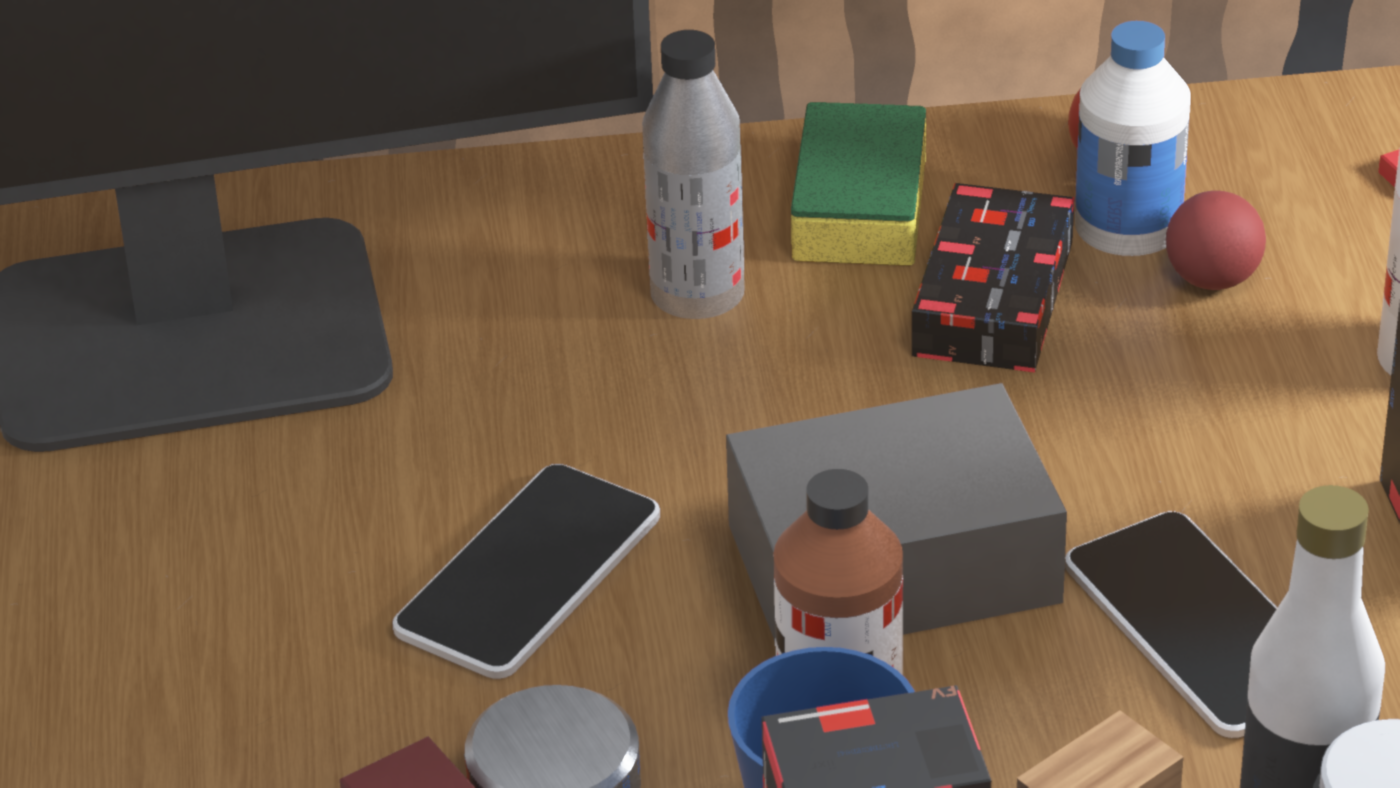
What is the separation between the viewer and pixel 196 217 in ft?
6.755

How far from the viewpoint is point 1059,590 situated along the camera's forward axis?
1899 millimetres

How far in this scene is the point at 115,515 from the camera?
6.510 feet

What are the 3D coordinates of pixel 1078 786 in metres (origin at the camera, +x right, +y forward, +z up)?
(0.177, 1.717, -0.183)

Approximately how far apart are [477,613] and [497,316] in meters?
0.260

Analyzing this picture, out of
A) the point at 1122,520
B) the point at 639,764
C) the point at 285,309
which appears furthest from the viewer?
the point at 285,309

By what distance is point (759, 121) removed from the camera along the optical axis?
7.575 ft

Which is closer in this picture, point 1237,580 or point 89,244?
point 1237,580

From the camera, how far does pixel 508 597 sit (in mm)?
1911

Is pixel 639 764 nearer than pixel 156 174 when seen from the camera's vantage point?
Yes

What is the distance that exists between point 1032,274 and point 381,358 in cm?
36.9

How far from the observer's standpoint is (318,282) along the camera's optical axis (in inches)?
83.57

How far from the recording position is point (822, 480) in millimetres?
1778

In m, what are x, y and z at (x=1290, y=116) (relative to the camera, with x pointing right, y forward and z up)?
(0.359, 2.238, 0.169)

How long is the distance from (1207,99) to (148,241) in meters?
0.656

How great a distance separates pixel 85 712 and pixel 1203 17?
0.857 m

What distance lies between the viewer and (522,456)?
2.012 m
